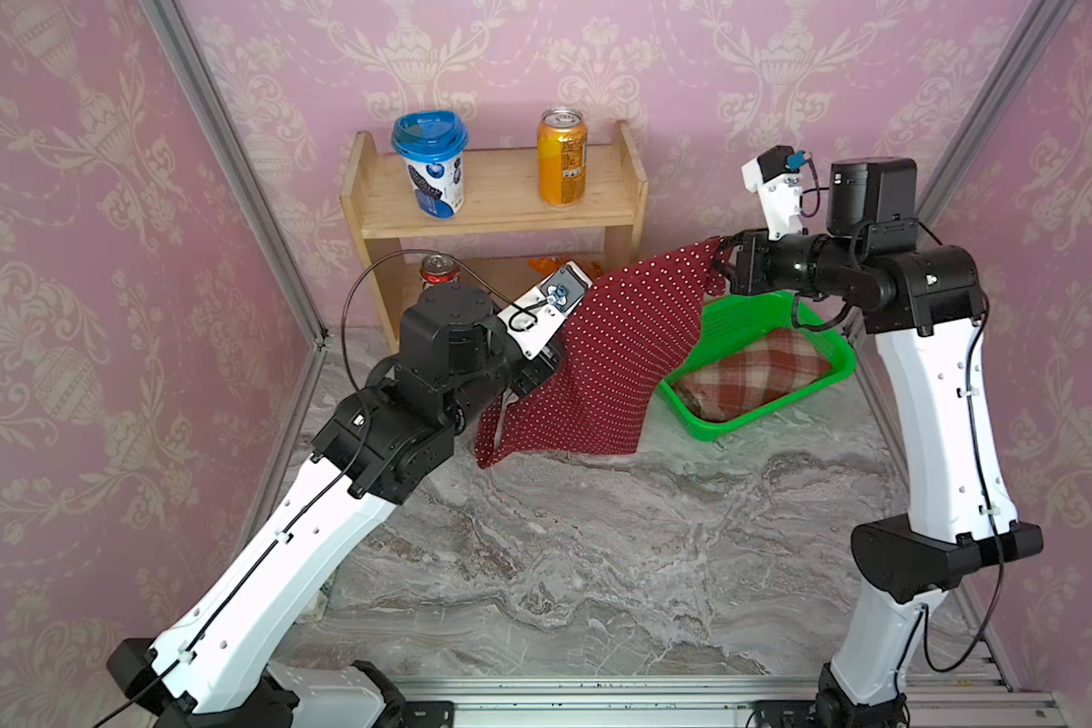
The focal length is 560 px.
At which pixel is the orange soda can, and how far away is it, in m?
(563, 134), 0.702 m
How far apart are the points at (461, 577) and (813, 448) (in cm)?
67.3
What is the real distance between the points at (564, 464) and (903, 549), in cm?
59.9
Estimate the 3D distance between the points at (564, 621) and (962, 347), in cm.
63.8
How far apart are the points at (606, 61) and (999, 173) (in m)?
0.637
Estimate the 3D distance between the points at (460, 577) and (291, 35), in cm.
84.6
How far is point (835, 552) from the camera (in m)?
0.916
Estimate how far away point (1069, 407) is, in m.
0.758
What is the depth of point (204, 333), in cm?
88.7
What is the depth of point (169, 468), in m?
0.808
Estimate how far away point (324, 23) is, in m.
0.799
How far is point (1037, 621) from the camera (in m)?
0.805
